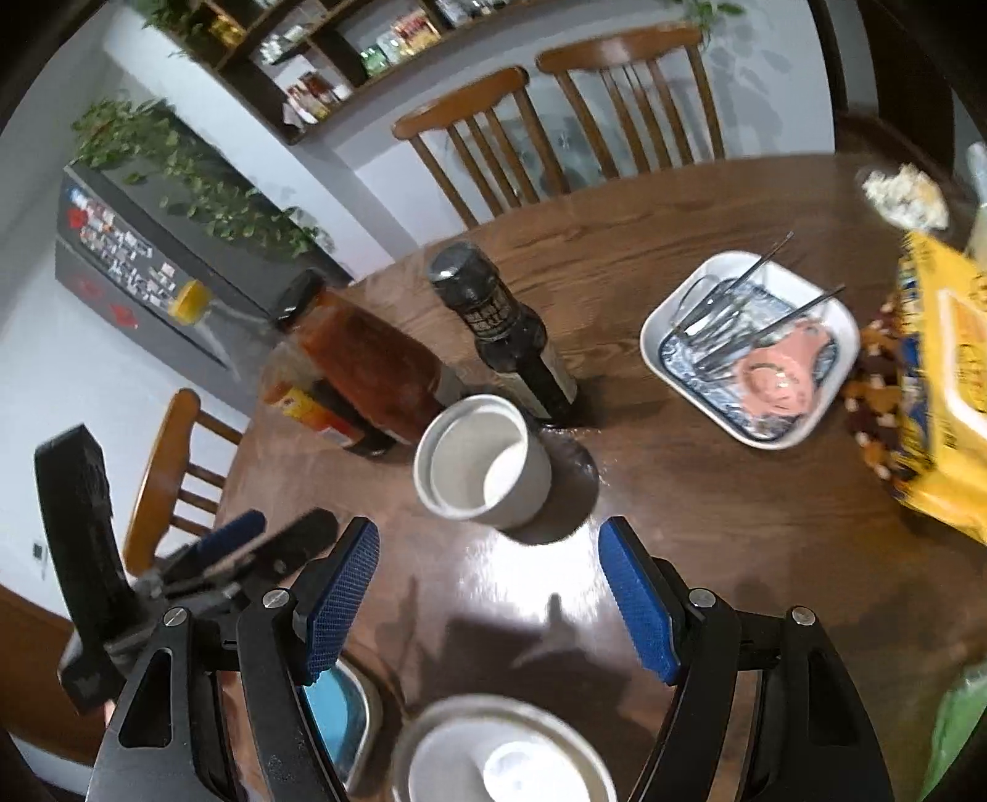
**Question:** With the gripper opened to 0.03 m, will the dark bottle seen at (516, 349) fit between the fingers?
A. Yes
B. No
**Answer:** B

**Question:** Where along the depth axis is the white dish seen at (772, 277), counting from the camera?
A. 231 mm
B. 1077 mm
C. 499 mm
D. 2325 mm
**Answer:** A

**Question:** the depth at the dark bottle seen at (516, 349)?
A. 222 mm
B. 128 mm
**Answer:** A

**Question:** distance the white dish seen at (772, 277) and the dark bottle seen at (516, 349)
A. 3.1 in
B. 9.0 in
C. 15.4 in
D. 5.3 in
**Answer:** B

